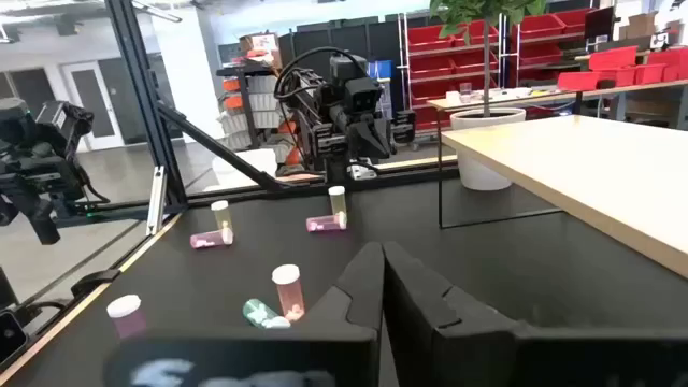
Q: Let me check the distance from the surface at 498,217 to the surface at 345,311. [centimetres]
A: The real-world distance between the surface at 498,217 and the surface at 345,311 is approximately 54.6 cm.
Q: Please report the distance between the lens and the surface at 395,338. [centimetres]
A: Along the camera's viewing axis, the surface at 395,338 is 8.5 cm out.
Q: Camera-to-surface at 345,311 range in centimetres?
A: From where the picture was taken, the surface at 345,311 is about 6.2 cm away.
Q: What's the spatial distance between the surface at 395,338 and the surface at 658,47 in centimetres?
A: The straight-line distance between the surface at 395,338 and the surface at 658,47 is 373.8 cm.
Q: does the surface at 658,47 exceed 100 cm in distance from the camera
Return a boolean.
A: True
